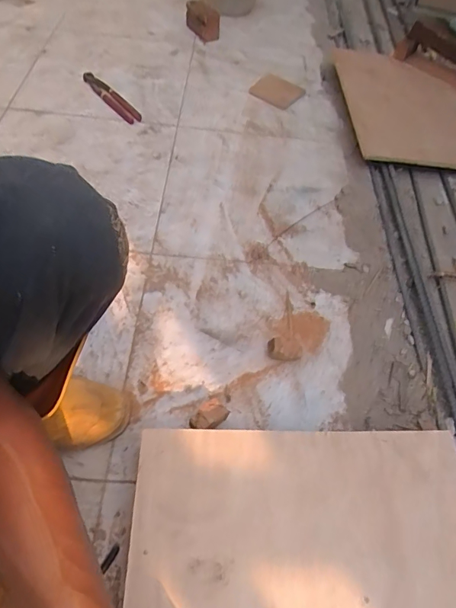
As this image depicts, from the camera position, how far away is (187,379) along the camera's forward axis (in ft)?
2.20

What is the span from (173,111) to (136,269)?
0.53m

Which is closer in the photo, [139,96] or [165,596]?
[165,596]

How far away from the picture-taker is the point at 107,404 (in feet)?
1.93

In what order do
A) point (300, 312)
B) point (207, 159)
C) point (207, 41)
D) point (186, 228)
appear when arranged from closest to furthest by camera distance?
1. point (300, 312)
2. point (186, 228)
3. point (207, 159)
4. point (207, 41)

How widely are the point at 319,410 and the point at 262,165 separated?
0.59 metres

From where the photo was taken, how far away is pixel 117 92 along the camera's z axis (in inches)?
43.09

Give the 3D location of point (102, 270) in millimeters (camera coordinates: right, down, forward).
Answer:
(-85, -22, 292)

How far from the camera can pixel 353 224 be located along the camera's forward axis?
2.967 feet

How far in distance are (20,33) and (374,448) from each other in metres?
1.45

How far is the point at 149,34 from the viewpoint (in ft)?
4.38

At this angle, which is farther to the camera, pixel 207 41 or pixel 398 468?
pixel 207 41

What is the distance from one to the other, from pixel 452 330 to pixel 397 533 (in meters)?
0.39

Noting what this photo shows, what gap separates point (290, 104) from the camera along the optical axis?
3.876 feet

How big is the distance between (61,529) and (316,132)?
40.87 inches

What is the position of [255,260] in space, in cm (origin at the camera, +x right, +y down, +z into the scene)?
(5.1, -8.3, 82.1)

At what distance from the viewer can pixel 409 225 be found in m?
0.91

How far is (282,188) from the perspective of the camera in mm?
947

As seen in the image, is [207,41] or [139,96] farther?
[207,41]

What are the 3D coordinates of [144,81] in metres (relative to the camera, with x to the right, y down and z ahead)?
(-0.224, -0.595, 1.161)

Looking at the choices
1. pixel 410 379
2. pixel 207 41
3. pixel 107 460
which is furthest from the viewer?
pixel 207 41

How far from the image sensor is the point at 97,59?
1229 mm

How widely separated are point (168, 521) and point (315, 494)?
0.17 metres
